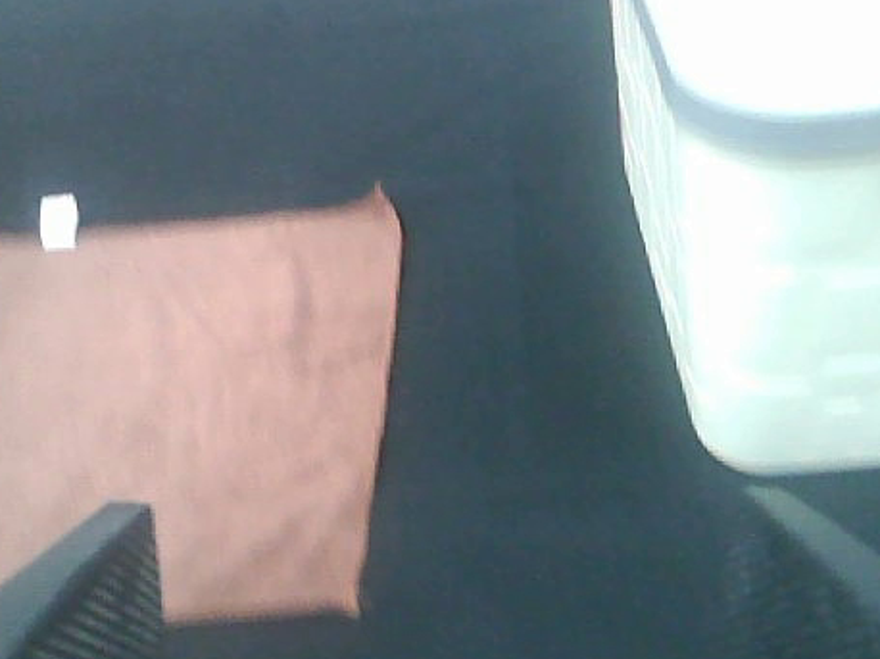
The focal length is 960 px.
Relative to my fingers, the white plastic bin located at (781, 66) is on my right.
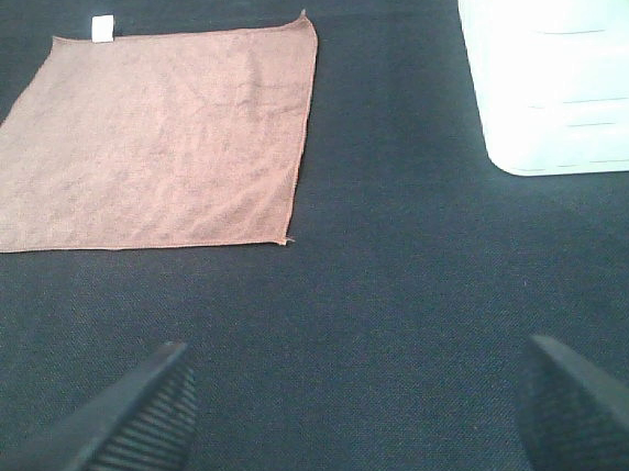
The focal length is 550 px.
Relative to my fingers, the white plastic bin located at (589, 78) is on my right.
